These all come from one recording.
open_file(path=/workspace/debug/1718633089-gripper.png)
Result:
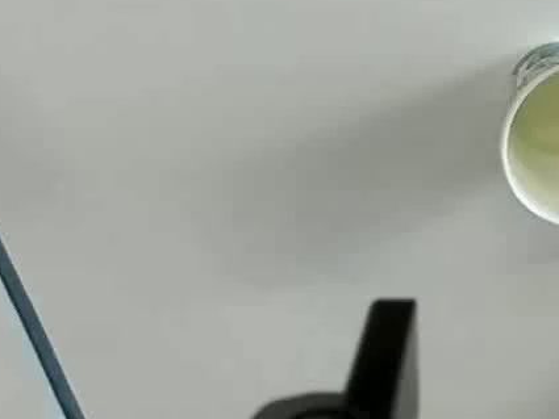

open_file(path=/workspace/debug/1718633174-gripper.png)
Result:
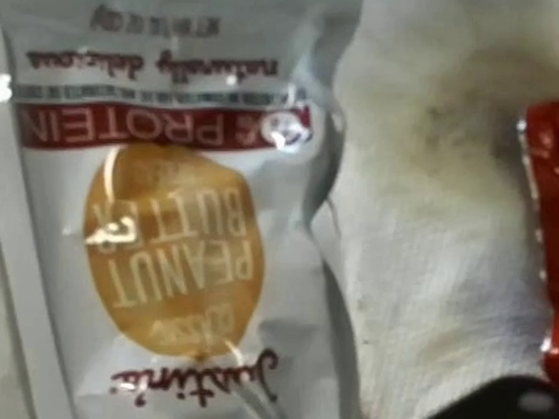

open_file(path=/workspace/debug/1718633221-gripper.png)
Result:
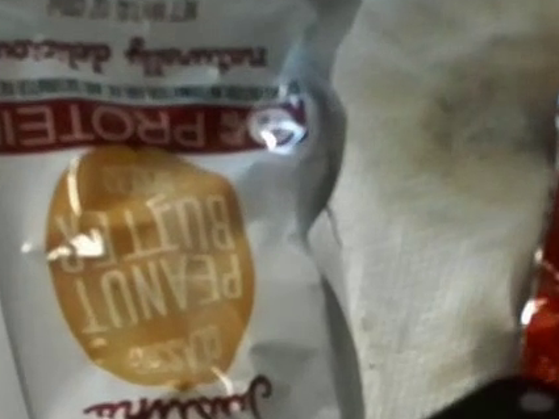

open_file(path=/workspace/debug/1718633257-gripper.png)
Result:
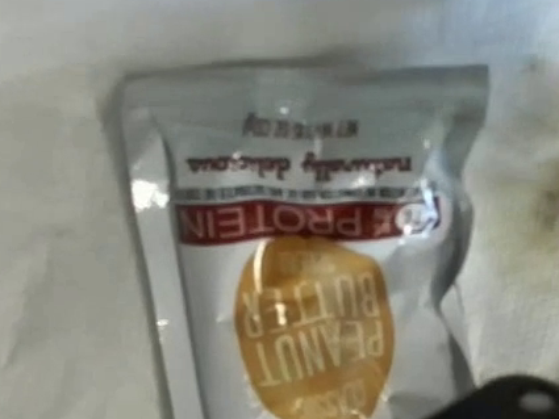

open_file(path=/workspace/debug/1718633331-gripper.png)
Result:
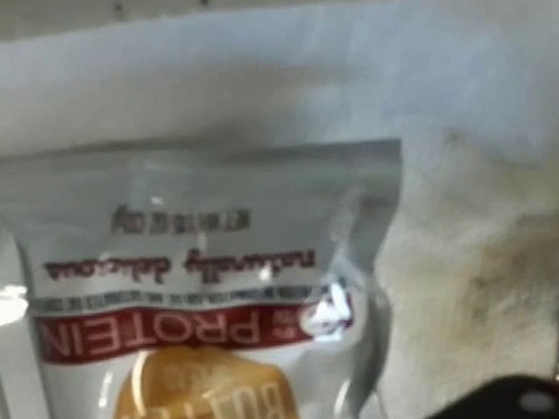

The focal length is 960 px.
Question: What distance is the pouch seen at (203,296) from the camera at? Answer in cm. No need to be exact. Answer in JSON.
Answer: {"answer_cm": 16}

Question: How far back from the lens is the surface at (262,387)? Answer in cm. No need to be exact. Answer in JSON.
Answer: {"answer_cm": 16}

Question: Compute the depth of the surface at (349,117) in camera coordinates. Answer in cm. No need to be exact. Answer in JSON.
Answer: {"answer_cm": 16}

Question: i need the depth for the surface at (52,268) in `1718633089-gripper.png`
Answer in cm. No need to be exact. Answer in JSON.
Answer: {"answer_cm": 64}

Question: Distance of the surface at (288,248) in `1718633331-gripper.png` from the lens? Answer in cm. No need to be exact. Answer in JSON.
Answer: {"answer_cm": 15}

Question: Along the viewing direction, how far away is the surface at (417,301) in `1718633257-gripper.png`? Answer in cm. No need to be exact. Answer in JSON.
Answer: {"answer_cm": 19}

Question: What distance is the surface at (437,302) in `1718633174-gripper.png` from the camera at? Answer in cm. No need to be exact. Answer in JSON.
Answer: {"answer_cm": 19}

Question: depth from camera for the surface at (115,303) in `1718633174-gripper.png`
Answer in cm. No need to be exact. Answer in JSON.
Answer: {"answer_cm": 19}

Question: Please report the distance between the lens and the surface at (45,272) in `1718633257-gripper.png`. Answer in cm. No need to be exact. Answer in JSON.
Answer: {"answer_cm": 21}

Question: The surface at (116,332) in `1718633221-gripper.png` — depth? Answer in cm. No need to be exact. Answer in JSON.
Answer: {"answer_cm": 17}

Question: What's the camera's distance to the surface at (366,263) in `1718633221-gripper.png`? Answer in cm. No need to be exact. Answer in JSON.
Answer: {"answer_cm": 16}

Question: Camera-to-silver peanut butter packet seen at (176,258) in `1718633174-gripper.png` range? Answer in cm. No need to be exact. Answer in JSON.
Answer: {"answer_cm": 19}

